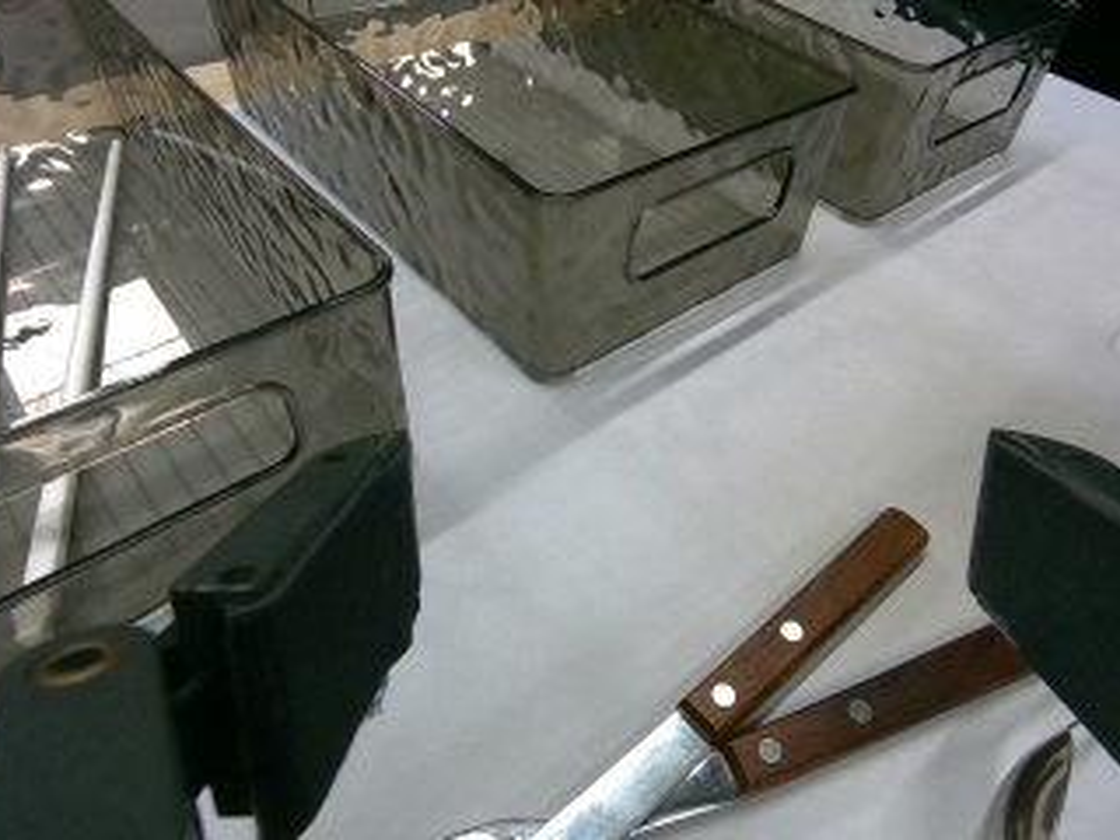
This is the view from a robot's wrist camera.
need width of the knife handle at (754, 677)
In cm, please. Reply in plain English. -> Edge to edge, the knife handle at (754, 677) spans 1.5 cm.
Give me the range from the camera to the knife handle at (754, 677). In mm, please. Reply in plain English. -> The z-distance from the camera to the knife handle at (754, 677) is 195 mm.
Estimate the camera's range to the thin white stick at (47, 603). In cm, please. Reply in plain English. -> The thin white stick at (47, 603) is at a depth of 17.2 cm.
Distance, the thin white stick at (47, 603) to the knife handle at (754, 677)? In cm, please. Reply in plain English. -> The thin white stick at (47, 603) and the knife handle at (754, 677) are 16.8 cm apart.
